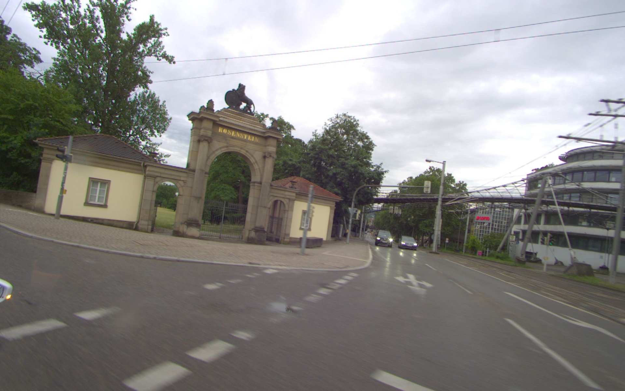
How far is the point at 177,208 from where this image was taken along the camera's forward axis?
22368 millimetres

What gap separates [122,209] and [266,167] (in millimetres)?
10312

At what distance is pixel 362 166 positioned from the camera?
35216 mm

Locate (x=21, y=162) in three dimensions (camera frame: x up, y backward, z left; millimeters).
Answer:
(2808, -22292, 20287)

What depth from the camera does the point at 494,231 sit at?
7250cm

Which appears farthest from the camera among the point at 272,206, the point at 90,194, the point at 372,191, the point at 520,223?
the point at 520,223

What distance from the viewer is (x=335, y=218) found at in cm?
3616

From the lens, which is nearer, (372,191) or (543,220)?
(372,191)

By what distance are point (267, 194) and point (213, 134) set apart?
579 cm

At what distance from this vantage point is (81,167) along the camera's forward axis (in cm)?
2049

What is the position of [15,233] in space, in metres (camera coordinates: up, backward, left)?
(-0.73, -8.20, 7.62)

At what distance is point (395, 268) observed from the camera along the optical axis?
11.4 m

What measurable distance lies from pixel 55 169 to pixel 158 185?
19.2 feet

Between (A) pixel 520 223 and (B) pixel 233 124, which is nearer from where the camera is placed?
(B) pixel 233 124

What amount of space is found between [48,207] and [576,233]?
2271 inches

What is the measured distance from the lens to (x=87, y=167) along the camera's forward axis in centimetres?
2065

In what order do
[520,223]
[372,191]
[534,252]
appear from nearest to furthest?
[372,191] < [534,252] < [520,223]

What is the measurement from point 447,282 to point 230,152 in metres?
18.4

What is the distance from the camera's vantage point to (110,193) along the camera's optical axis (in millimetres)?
21477

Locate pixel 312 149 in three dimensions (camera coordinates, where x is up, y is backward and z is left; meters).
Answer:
(6.00, -36.23, 0.12)

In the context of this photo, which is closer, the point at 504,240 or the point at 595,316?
the point at 595,316

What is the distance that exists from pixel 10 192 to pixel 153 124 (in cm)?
1706

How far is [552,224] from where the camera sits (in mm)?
48556
